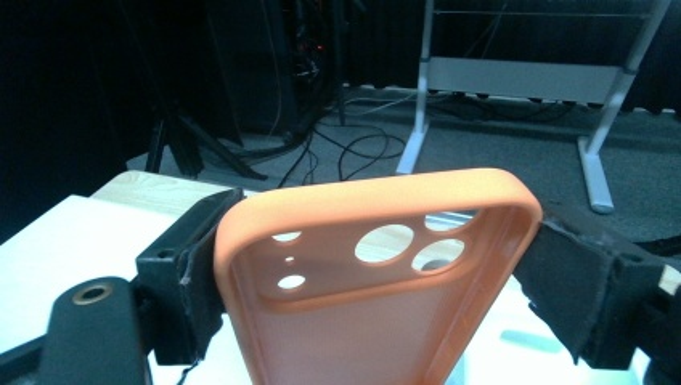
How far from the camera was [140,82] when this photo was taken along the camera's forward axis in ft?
4.536

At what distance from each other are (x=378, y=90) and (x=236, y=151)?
1001mm

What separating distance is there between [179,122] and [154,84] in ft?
0.604

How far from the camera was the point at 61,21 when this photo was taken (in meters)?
1.066

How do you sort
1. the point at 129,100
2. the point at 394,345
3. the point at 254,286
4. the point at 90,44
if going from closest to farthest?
1. the point at 254,286
2. the point at 394,345
3. the point at 90,44
4. the point at 129,100

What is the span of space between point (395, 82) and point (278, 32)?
0.948m

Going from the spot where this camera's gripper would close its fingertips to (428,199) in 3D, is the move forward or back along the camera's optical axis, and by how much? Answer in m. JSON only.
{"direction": "back", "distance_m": 0.045}

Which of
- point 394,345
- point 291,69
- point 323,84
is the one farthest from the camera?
point 323,84

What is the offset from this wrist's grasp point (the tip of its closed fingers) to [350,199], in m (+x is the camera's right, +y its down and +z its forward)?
(-0.007, -0.005, -0.045)

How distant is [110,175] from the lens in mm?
1309

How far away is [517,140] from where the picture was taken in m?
1.662

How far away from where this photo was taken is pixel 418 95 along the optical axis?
62.89 inches

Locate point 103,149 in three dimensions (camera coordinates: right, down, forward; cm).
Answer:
(-86.6, -15.3, 127.0)

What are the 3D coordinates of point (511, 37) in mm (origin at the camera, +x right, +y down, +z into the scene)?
(804, -723, 1626)

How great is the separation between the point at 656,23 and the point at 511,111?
0.728 metres

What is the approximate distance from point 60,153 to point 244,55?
734 mm

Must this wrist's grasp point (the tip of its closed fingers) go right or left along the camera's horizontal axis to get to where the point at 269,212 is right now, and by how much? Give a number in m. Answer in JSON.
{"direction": "left", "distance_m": 0.022}

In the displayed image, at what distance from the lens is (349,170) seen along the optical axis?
157.4 centimetres

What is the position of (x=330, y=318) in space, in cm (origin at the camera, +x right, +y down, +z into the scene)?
(-0.3, 3.4, 9.3)

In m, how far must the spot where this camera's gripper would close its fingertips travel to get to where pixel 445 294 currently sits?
0.034

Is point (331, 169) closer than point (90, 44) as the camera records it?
No

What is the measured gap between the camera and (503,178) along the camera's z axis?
74 millimetres

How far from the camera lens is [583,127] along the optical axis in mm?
1695

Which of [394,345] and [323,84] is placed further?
[323,84]

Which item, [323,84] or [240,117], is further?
[323,84]

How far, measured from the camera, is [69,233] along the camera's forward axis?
462 millimetres

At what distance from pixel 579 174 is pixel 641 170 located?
253 millimetres
